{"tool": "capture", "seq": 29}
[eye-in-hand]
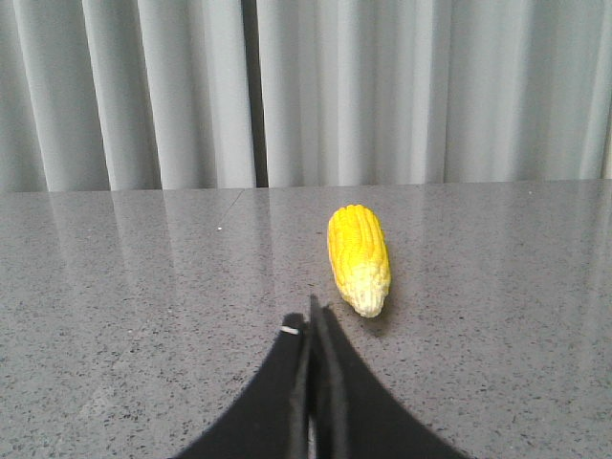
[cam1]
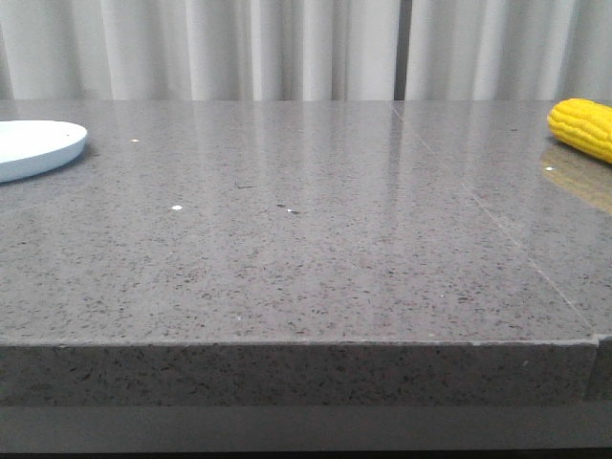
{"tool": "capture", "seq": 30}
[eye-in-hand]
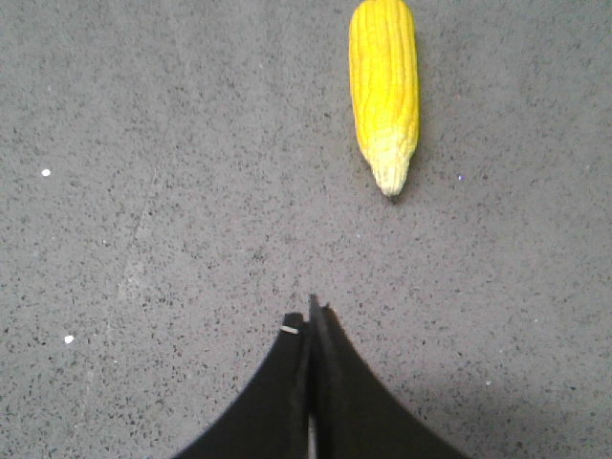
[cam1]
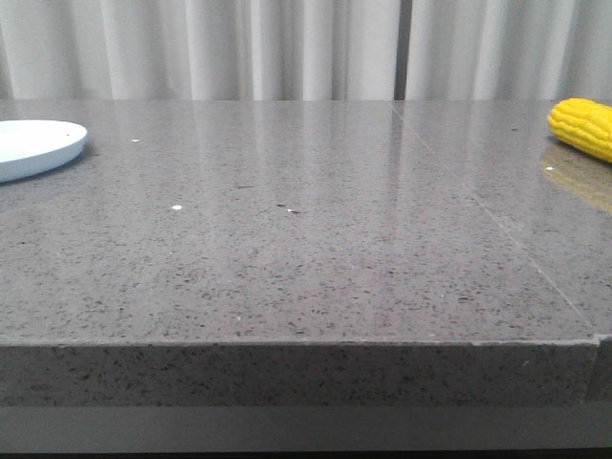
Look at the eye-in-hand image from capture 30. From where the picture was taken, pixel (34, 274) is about 11.9 inches away.
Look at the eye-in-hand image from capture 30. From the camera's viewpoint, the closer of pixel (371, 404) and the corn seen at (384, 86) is pixel (371, 404).
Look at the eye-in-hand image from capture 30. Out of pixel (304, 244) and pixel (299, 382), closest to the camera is pixel (299, 382).
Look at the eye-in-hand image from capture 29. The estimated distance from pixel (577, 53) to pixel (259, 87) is 18.2 inches.
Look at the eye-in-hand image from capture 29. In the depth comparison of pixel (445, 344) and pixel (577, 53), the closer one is pixel (445, 344).
